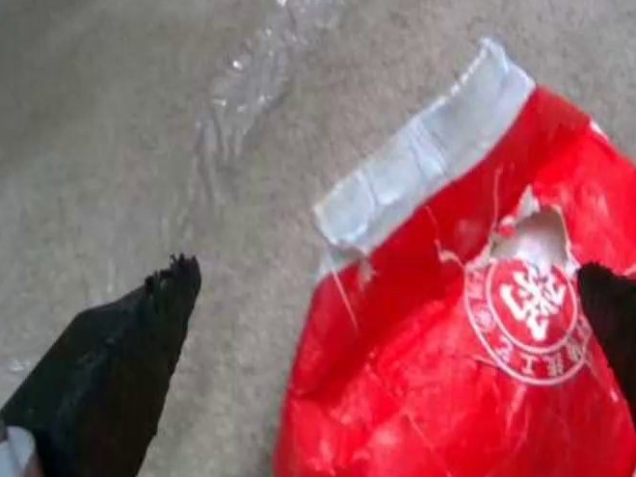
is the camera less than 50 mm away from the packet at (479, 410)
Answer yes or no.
no
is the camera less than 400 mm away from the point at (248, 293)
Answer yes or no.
yes
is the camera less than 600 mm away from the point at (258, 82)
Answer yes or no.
yes
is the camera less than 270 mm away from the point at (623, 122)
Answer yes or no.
yes
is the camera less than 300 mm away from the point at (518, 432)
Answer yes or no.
yes
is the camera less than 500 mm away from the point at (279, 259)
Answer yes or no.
yes
